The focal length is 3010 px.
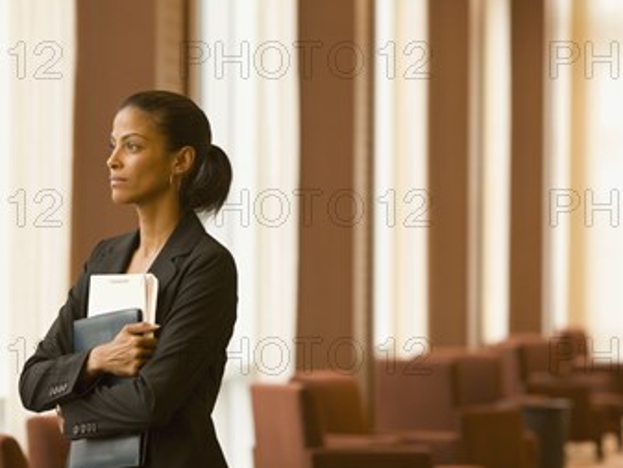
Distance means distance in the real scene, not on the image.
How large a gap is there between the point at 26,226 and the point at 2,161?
3.04 feet

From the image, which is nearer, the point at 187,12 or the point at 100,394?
the point at 100,394

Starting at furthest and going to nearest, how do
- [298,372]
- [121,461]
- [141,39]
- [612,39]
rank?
[612,39], [298,372], [141,39], [121,461]

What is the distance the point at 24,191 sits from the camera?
1245 cm

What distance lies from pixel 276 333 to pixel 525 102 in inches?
438

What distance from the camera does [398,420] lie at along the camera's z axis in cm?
1900

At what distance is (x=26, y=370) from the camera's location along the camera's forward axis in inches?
230

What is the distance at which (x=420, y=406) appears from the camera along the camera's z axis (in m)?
18.8

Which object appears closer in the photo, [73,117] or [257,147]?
[73,117]

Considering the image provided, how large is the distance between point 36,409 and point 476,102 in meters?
18.6

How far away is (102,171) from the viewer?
1252cm

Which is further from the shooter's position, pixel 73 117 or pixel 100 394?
pixel 73 117

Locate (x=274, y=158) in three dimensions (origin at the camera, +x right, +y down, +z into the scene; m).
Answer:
(-0.22, -0.46, 18.28)

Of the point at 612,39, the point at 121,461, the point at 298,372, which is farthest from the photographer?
the point at 612,39

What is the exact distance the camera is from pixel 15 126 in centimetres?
1247

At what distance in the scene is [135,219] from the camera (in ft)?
40.2

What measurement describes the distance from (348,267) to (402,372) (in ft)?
3.43

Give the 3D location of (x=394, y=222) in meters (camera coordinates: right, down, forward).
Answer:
(0.64, -0.09, 23.30)

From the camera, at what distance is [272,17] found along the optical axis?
18.1 metres

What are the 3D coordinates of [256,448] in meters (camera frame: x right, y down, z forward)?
(-0.27, 1.06, 14.89)

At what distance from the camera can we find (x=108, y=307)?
5760 millimetres

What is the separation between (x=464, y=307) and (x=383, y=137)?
1.52 m

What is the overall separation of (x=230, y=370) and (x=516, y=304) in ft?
37.0
